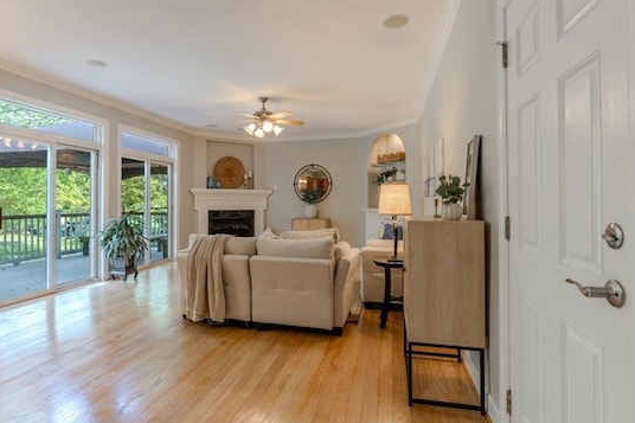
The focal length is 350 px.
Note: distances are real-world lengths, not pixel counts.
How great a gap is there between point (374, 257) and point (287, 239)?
106 centimetres

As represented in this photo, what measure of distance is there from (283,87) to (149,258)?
156 inches

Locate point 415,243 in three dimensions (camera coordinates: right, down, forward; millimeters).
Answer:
(563, 184, 2077)

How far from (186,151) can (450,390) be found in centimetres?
645

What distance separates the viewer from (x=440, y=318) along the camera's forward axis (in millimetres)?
2054

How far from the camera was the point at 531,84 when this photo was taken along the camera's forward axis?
4.59 ft

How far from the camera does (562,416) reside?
48.2 inches

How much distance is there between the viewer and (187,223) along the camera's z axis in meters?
7.13

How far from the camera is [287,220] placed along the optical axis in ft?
26.7

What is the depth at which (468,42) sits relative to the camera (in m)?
2.36

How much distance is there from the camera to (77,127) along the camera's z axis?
4738 mm

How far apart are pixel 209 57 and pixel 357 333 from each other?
318 centimetres

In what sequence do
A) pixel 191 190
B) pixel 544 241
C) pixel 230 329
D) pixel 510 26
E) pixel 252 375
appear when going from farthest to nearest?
1. pixel 191 190
2. pixel 230 329
3. pixel 252 375
4. pixel 510 26
5. pixel 544 241

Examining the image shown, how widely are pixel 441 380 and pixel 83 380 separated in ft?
7.74

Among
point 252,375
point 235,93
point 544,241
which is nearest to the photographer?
point 544,241

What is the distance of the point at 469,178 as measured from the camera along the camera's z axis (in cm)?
224

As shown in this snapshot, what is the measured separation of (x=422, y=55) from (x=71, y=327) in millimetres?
4412

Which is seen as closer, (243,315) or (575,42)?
(575,42)

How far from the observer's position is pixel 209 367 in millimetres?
2498

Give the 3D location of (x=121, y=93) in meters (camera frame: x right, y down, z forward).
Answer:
(-2.80, -1.69, 4.81)

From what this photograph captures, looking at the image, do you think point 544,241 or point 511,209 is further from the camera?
point 511,209

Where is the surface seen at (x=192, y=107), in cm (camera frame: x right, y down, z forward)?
(-205, -170, 556)
